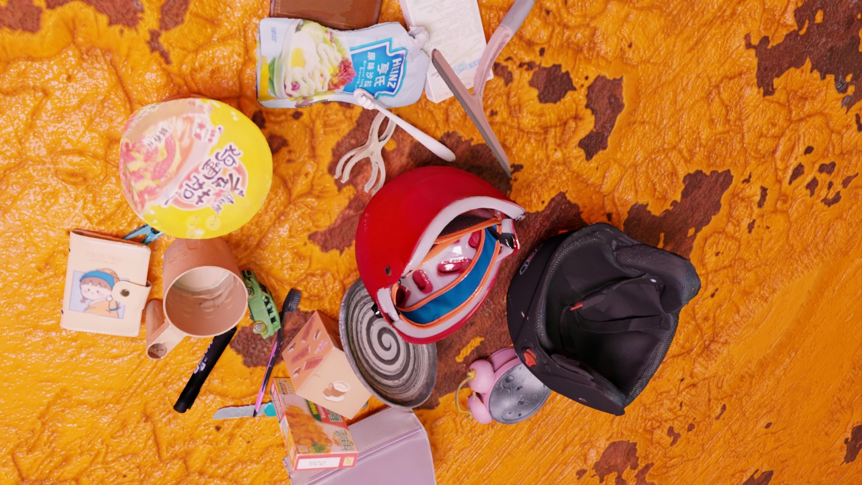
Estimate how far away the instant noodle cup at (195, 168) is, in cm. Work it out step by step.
Edge pixels: (119, 168), (272, 168)
True size parallel to the image plane ~ 15.5 cm
Apparent size = 272 - 119 = 153 px
Focal length ~ 620 px
Distance from the camera = focal length * true size / apparent size = 620 * 15.5 / 153 = 62.8 cm
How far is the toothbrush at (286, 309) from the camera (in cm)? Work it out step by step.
Edge pixels: (299, 290), (252, 415)
True size parallel to the image plane ~ 17.4 cm
Apparent size = sqrt((299 - 252)**2 + (415 - 290)**2) = 134 px
Distance from the camera = focal length * true size / apparent size = 620 * 17.4 / 134 = 80.5 cm
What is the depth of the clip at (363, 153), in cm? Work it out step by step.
Edge pixels: (392, 120), (345, 182)
True size parallel to the image plane ~ 9.3 cm
Apparent size = sqrt((392 - 345)**2 + (182 - 120)**2) = 78 px
Distance from the camera = focal length * true size / apparent size = 620 * 9.3 / 78 = 73.9 cm
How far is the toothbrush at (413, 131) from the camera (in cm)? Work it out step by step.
Edge pixels: (354, 91), (453, 160)
True size parallel to the image plane ~ 14.4 cm
Apparent size = sqrt((453 - 354)**2 + (160 - 91)**2) = 121 px
Distance from the camera = focal length * true size / apparent size = 620 * 14.4 / 121 = 73.8 cm
